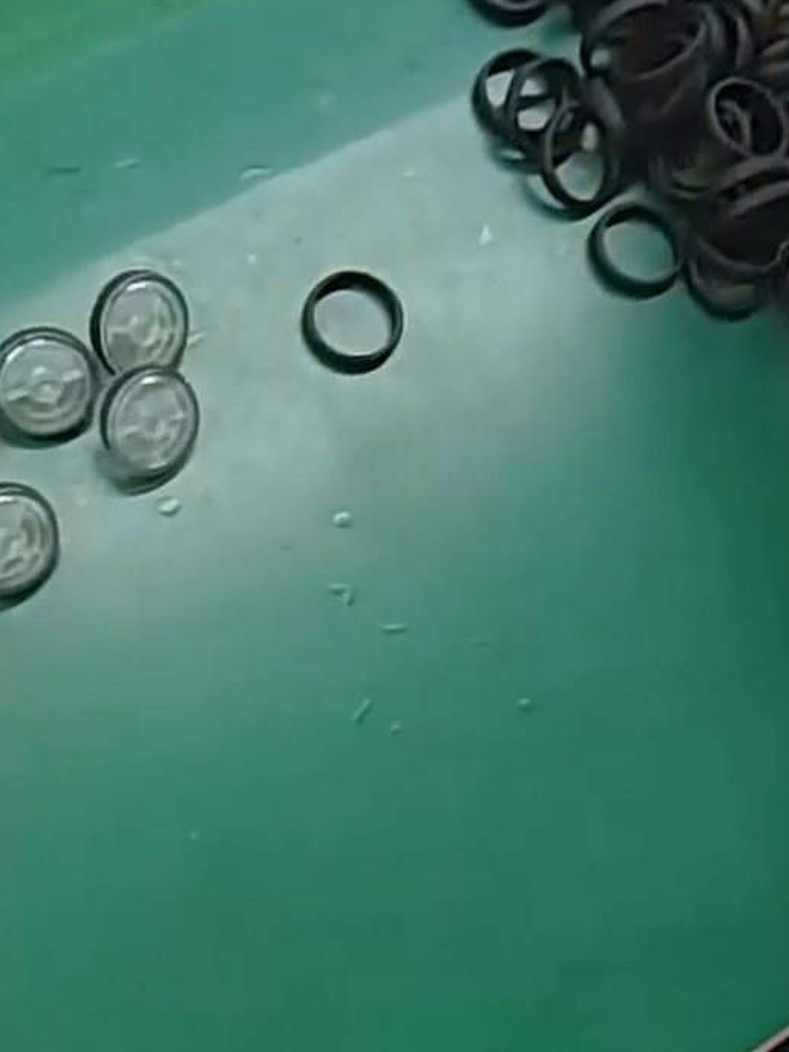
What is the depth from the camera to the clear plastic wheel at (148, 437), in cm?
27.9
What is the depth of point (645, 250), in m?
0.315
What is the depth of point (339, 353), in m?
0.298
